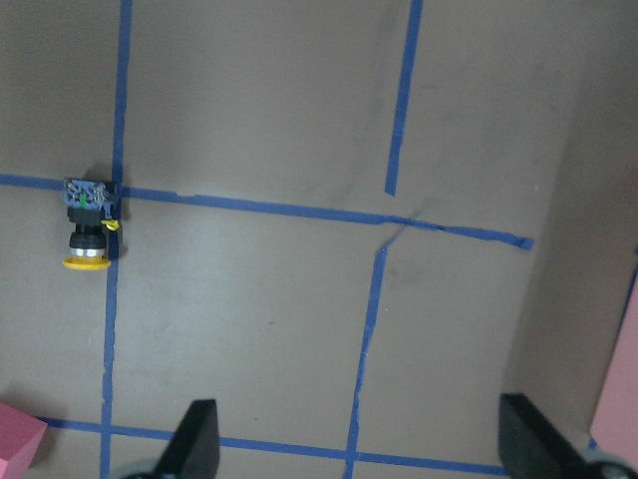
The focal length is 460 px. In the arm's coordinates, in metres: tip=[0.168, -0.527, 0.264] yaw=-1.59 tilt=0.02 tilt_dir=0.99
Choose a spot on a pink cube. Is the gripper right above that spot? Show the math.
Pink cube: at (21, 429)
Spot straight below the gripper: (338, 272)
Offset right in the picture ≈ -0.305 m
Offset up in the picture ≈ -0.144 m
Picture right, in the arm's axes = (cos(yaw), sin(yaw)) = (cos(-1.59), sin(-1.59)) = (-0.019, -1.000)
Picture up, in the arm's axes = (-sin(yaw), cos(yaw)) = (1.000, -0.019)
Move = offset right × picture right + offset up × picture up = -0.305 × (-0.019, -1.000) + (-0.144) × (1.000, -0.019) = (-0.138, 0.308) m
Target = tip + move = (0.168, -0.527) + (-0.138, 0.308) = (0.030, -0.219) m
Length of the move = √((-0.138)² + 0.308²) = 0.338 m
Lined up (within 0.02 m)? 0.338 ≥ 0.02, so no
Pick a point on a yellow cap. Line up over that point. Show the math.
Yellow cap: at (83, 263)
Spot straight below the gripper: (338, 272)
Offset right in the picture ≈ -0.217 m
Offset up in the picture ≈ 0.018 m
Picture right, in the arm's axes = (cos(yaw), sin(yaw)) = (cos(-1.59), sin(-1.59)) = (-0.019, -1.000)
Picture up, in the arm's axes = (-sin(yaw), cos(yaw)) = (1.000, -0.019)
Move = offset right × picture right + offset up × picture up = -0.217 × (-0.019, -1.000) + 0.018 × (1.000, -0.019) = (0.022, 0.217) m
Target = tip + move = (0.168, -0.527) + (0.022, 0.217) = (0.190, -0.310) m
Length of the move = √(0.022² + 0.217²) = 0.218 m
Lined up before moving (within 0.02 m)? 0.218 ≥ 0.02, so no
